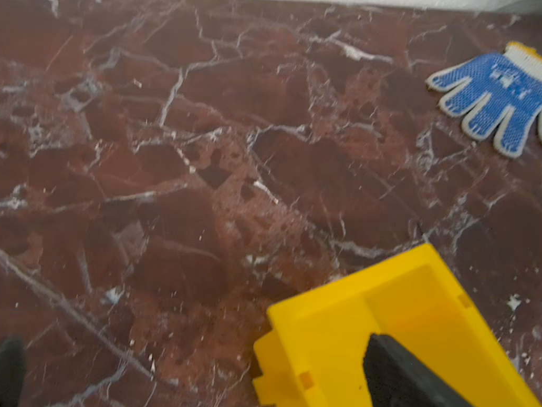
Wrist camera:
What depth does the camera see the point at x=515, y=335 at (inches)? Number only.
13.6
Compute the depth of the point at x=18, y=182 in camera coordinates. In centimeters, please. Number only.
25.3
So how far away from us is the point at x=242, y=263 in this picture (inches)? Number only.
11.5
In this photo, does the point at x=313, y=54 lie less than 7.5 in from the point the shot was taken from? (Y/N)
N
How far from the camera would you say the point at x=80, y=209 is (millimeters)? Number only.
262
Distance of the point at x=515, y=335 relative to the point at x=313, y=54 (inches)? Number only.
12.4
